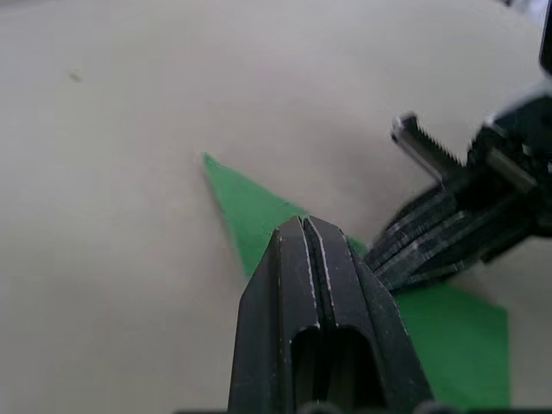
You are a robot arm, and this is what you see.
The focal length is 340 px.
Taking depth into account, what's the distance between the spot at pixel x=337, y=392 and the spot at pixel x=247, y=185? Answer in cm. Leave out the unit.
11.7
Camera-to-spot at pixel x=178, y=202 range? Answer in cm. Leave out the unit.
15.3
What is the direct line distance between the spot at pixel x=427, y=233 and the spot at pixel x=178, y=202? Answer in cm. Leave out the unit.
10.6
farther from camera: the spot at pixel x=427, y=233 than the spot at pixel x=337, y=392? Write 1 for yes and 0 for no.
1
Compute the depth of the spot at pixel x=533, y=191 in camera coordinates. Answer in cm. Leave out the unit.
12.7
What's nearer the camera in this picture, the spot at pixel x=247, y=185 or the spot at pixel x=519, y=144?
spot at pixel x=519, y=144
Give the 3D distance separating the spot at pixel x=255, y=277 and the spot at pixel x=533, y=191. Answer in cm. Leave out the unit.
11.8
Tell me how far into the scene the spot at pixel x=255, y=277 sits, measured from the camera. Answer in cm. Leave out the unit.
7.1
